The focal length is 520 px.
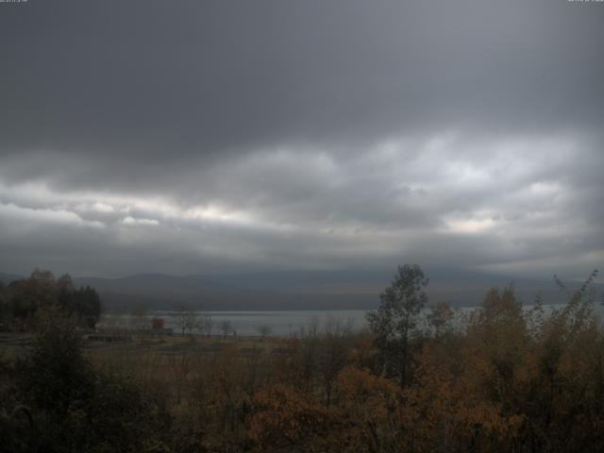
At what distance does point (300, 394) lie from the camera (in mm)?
16719

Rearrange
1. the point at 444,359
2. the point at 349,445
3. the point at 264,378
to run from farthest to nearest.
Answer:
the point at 264,378 > the point at 444,359 > the point at 349,445

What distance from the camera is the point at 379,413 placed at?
1250cm

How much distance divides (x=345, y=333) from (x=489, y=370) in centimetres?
1935

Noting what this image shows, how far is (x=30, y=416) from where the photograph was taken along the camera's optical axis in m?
9.76

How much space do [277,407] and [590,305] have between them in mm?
9236

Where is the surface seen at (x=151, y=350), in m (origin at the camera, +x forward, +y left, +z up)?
(34.53, 9.98, -8.23)

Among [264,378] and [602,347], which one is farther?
[264,378]

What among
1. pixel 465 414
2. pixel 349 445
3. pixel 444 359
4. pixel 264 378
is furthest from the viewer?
pixel 264 378

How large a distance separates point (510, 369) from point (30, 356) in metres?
14.0

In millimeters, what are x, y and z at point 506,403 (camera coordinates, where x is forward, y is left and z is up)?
(12484, -4896, -4240)

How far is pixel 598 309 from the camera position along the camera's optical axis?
17.9 metres

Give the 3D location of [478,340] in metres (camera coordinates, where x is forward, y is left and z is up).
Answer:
(15.02, -5.07, -3.28)

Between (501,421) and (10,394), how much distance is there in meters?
13.4

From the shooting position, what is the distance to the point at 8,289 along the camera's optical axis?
262 feet

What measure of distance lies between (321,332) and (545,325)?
764 inches

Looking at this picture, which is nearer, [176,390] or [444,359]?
[444,359]

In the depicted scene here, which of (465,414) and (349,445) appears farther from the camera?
(349,445)

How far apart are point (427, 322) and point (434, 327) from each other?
60 centimetres

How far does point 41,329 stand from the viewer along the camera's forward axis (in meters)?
16.2

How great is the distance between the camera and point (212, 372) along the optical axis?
2217 centimetres

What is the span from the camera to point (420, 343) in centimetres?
2598

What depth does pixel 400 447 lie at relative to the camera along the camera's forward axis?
11.4m
